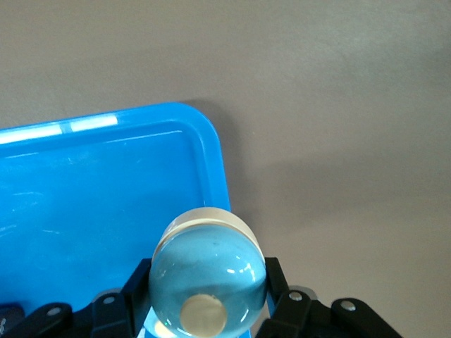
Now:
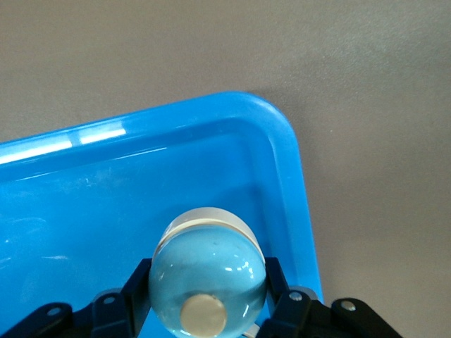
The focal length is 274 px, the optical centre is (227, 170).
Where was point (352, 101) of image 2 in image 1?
[269, 112]
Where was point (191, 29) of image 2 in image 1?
[151, 51]
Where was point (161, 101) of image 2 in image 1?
[127, 103]
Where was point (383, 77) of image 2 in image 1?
[292, 96]
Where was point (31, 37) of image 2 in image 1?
[28, 48]
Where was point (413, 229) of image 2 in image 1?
[313, 209]
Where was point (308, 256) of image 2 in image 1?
hidden
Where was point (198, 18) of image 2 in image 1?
[156, 43]
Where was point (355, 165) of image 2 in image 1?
[271, 159]
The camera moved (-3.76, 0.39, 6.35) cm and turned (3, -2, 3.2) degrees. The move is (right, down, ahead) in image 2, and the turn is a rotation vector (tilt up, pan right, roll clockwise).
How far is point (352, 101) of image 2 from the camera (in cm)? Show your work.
Same point in image 1: (269, 112)
Lens distortion: small
Corrected for the turn = (269, 112) rotated by (-3, 2, -3.2) degrees = (275, 124)
Shift in x = 275 − 352 = -77 px
Pixels from centre = 275 − 227 = 48 px
Depth = (focal length × move right − pixels from centre × move ahead) ÷ shift = (274 × (-3.76) − 48 × 6.35) ÷ (-77) = (-1030.24 − 304.8) ÷ (-77) = -1335.04 ÷ (-77) = 17.3 cm
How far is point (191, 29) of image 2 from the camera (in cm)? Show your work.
Same point in image 1: (151, 51)
Lens distortion: small
Corrected for the turn = (151, 51) rotated by (-3, 2, -3.2) degrees = (157, 73)
Shift in y = 73 − 29 = 44 px
Pixels from centre = 73 − 170 = -97 px
Depth = (focal length × move down − pixels from centre × move ahead) ÷ shift = (274 × 0.39 − (-97) × 6.35) ÷ 44 = (106.86 − (-615.95)) ÷ 44 = 722.81 ÷ 44 = 16.4 cm
